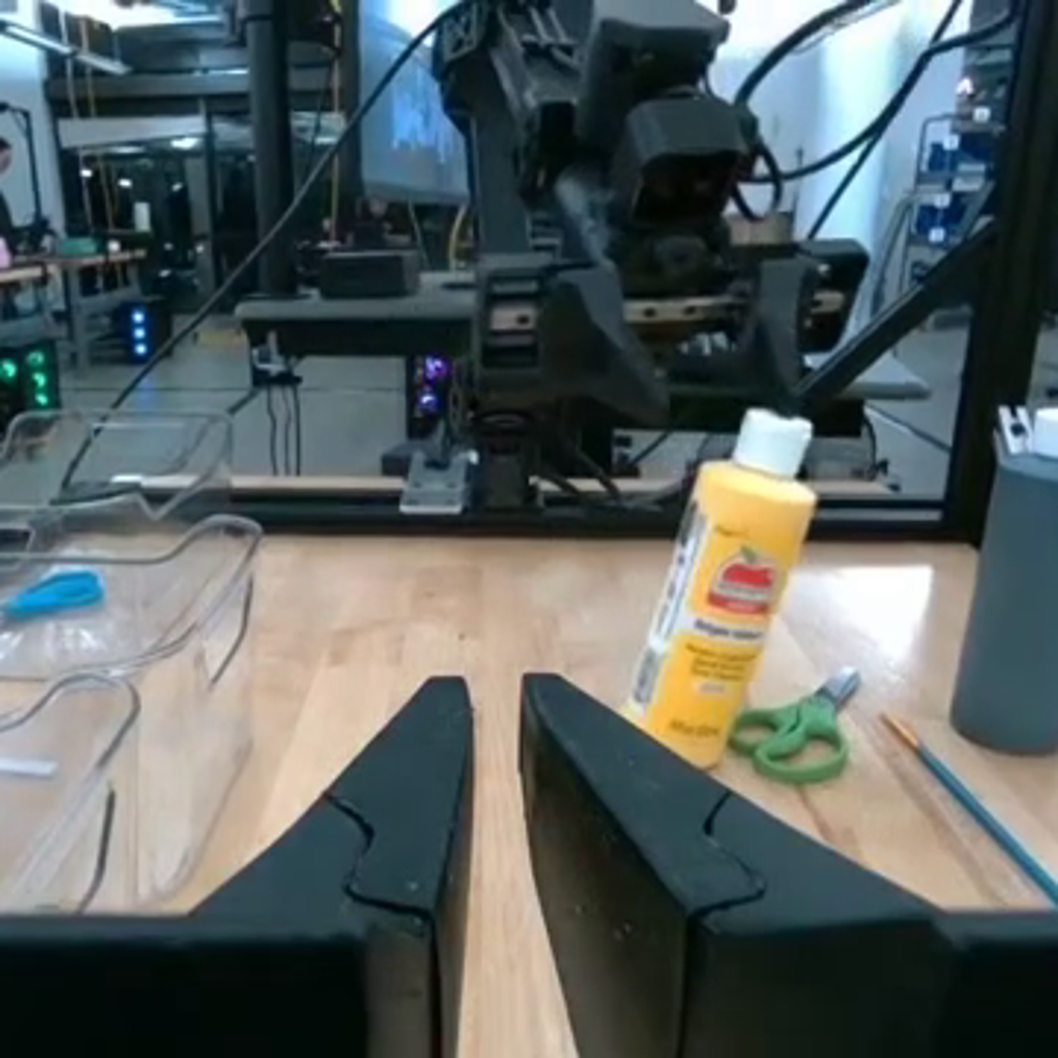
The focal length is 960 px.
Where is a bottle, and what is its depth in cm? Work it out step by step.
Pixel: (750, 509)
Edges: (671, 567), (777, 601)
Size in pixels = √((777 − 671)² + (601 − 567)²) = 111 px
True size ≈ 4.6 cm
Depth = focal length × true size / size in pixels = 960 × 4.6 / 111 = 39.8 cm
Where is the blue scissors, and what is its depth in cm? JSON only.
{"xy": [66, 592], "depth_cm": 64.3}
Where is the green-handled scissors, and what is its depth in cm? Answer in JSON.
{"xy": [777, 733], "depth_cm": 46.2}
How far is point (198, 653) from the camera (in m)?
0.360
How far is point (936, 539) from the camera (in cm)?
74.4
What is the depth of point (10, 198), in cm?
499.6
